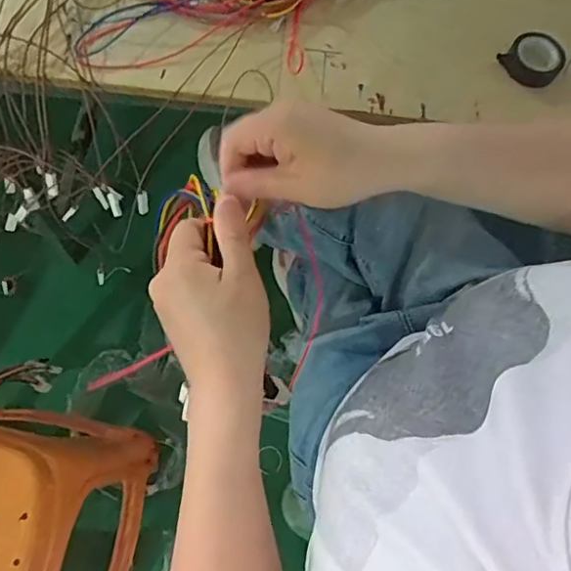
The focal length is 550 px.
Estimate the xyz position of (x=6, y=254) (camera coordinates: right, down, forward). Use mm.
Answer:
(-524, -58, 1026)

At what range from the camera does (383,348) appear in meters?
0.609

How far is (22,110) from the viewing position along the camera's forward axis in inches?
21.66

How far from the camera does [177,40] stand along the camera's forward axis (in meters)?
0.557

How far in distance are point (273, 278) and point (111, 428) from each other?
0.472 metres

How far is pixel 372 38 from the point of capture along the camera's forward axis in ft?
1.935

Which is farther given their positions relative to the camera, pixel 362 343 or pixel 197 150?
pixel 197 150

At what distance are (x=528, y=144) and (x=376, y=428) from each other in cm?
21.5

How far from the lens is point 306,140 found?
330mm

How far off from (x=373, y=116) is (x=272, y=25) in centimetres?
14.6

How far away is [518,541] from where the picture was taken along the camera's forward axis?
199mm

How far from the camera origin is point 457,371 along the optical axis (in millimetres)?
305

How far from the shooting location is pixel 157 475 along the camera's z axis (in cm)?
107.3

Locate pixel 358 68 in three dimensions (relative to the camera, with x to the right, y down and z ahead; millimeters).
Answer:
(76, -225, 567)

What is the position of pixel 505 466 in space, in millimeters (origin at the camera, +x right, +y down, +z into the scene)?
(92, 75, 232)

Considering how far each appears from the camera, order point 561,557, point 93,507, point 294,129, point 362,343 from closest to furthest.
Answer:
point 561,557
point 294,129
point 362,343
point 93,507

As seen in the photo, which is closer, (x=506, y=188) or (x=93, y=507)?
(x=506, y=188)

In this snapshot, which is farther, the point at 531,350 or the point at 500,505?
the point at 531,350

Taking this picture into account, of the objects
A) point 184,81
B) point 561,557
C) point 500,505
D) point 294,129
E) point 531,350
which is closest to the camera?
point 561,557

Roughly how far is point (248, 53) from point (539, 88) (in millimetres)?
308

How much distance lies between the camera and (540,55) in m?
0.579

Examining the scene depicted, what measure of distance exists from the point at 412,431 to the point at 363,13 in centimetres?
49.3

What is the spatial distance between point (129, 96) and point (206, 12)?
0.125m
